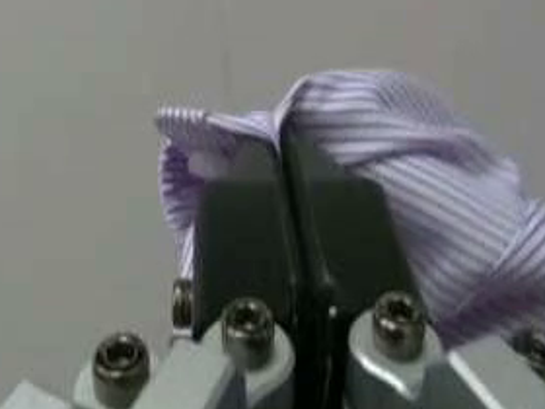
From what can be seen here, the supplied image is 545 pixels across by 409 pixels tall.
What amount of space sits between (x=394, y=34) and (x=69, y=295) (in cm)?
38.7

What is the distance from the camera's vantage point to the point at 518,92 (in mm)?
691

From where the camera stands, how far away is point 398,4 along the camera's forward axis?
2.182 feet

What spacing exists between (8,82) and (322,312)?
57.3cm

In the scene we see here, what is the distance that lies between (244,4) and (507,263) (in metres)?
0.521

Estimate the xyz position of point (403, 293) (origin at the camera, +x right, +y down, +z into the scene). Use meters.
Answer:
(0.021, 0.011, 0.106)

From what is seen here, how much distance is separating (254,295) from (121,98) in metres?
0.542

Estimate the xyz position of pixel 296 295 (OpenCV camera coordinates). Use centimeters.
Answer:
(0.4, 1.1, 10.6)

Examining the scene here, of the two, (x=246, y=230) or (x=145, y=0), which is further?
(x=145, y=0)

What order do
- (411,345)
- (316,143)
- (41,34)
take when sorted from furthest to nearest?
(41,34) > (316,143) > (411,345)

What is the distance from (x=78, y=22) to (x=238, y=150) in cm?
51.6

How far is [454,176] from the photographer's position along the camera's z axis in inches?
6.07

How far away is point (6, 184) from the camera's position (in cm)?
60.1

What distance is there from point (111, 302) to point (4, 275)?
0.107 metres

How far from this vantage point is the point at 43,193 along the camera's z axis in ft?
1.992

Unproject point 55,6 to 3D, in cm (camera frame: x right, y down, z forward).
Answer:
(-21.6, -14.7, 60.4)

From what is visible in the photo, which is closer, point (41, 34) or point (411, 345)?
point (411, 345)

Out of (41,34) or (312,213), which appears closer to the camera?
(312,213)

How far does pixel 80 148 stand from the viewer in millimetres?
612

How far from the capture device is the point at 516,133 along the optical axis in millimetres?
692

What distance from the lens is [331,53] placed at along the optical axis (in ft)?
2.146

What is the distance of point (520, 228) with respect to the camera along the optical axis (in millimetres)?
150

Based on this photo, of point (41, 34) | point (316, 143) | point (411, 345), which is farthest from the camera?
point (41, 34)
